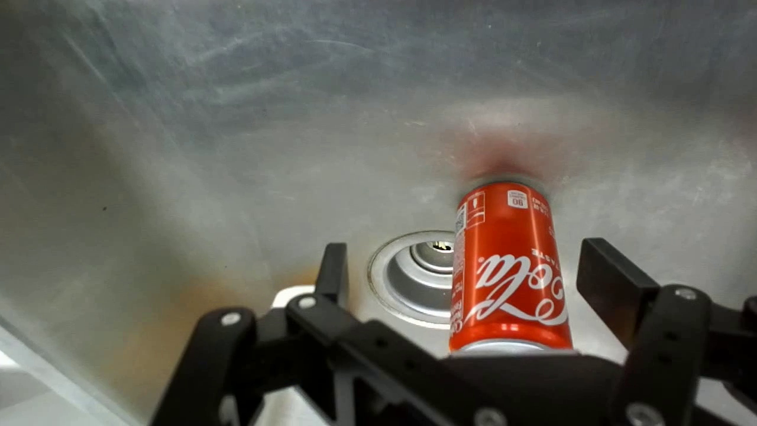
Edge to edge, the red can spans 5.4 centimetres.
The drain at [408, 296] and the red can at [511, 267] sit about 17.2 centimetres from each other.
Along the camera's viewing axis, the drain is 37.0 centimetres out.
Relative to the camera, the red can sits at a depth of 20.9 centimetres.
